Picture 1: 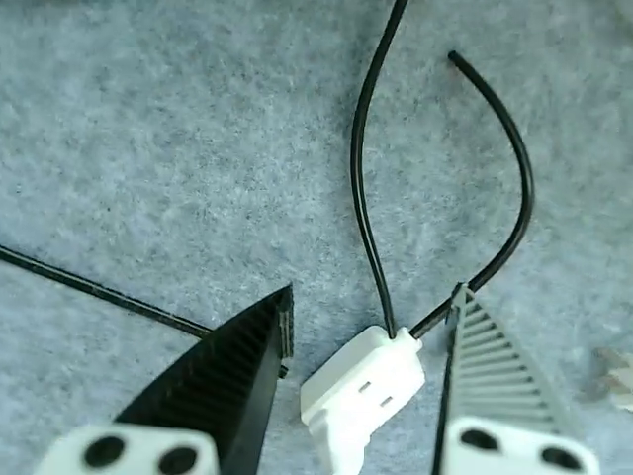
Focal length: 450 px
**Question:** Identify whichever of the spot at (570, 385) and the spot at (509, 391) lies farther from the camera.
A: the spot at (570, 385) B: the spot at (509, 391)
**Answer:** A

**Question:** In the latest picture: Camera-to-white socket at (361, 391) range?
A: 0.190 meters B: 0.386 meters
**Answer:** A

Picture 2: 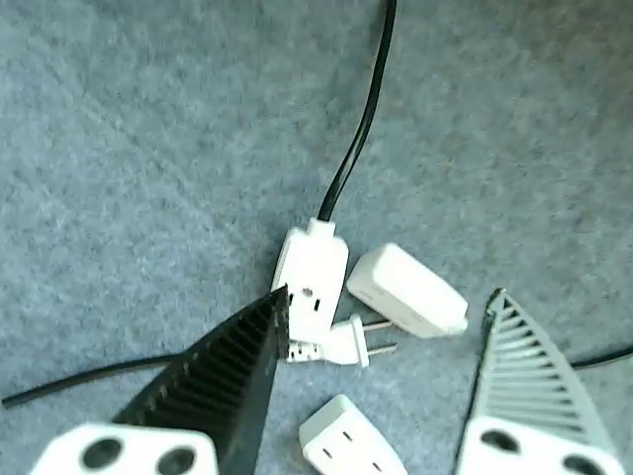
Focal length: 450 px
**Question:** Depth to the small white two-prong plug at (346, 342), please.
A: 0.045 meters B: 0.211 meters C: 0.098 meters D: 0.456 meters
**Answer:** B

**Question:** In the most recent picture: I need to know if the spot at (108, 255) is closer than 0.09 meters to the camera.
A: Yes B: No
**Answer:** B

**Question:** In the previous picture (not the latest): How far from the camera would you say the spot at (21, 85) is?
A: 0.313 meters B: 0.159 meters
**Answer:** B

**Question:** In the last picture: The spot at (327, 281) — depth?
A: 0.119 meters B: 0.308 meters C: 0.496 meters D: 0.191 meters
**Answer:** D

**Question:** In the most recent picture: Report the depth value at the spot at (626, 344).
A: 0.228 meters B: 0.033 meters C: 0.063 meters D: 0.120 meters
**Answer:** A

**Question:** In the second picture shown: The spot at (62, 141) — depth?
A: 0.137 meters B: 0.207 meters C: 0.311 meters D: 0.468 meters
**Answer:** B

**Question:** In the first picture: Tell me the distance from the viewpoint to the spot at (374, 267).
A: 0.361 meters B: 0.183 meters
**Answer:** B

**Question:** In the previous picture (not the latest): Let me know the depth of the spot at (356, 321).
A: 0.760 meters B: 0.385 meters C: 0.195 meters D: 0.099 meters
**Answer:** C

